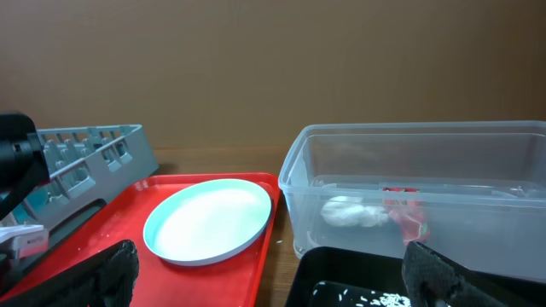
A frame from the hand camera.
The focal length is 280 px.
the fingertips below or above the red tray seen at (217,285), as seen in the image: Above
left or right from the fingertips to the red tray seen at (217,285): Left
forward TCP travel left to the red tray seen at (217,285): 14.6 centimetres
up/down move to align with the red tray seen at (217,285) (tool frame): Down: 19.2 centimetres
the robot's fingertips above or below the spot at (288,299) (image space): Above
